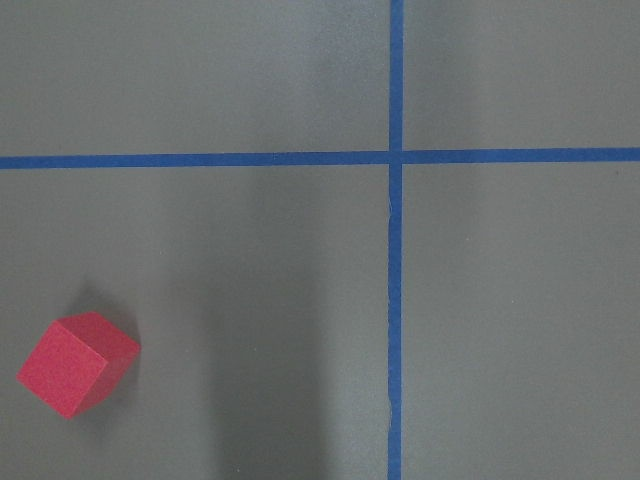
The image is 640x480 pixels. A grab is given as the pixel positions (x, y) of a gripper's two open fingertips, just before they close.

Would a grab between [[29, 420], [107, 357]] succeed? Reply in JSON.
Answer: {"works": false, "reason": "finger_hits_object"}

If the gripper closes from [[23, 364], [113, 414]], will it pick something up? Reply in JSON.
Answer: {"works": true}

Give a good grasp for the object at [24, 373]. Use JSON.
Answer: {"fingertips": [[52, 313], [137, 381]]}

